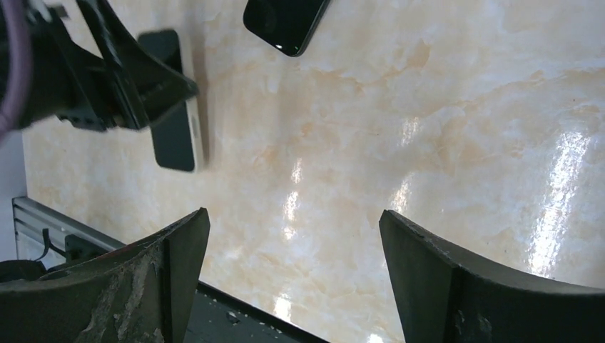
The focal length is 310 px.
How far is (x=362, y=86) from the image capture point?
0.260m

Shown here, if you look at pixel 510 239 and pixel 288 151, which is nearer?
pixel 510 239

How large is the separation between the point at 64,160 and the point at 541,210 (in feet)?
2.089

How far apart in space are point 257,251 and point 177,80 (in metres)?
0.193

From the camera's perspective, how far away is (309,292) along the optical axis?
316 mm

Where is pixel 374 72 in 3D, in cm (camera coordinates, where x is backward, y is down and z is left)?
(-25.4, -8.3, -5.9)

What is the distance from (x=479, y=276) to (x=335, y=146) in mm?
212

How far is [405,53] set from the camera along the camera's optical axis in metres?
0.241

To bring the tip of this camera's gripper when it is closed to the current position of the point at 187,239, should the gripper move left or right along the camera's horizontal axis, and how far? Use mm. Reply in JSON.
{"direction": "left", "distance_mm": 40}

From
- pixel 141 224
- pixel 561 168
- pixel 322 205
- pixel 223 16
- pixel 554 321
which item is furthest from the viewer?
pixel 141 224

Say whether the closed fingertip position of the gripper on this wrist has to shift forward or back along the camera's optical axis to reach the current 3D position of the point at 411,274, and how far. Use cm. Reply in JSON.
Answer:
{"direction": "back", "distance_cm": 4.1}

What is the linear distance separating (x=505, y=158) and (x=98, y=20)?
30.4 cm

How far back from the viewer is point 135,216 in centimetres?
43.7

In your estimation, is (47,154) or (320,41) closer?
(320,41)

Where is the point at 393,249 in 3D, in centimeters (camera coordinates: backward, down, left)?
(-12.8, 3.2, -3.8)

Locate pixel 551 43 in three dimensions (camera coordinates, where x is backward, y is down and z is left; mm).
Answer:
(-199, -84, -162)

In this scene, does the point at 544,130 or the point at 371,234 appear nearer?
the point at 544,130

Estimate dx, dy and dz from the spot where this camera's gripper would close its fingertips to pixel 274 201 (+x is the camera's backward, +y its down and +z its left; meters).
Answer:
(-0.171, 0.008, 0.025)

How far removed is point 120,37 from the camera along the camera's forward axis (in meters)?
0.226

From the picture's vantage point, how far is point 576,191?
203 mm

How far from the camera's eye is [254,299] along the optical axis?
0.353m

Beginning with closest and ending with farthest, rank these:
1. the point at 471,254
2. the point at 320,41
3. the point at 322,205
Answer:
1. the point at 471,254
2. the point at 320,41
3. the point at 322,205

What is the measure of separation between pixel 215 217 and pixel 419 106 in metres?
0.251

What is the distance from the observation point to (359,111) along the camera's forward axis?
0.264m

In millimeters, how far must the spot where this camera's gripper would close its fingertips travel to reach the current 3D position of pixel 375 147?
138

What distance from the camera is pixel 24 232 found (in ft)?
2.012

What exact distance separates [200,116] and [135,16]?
6.36 inches
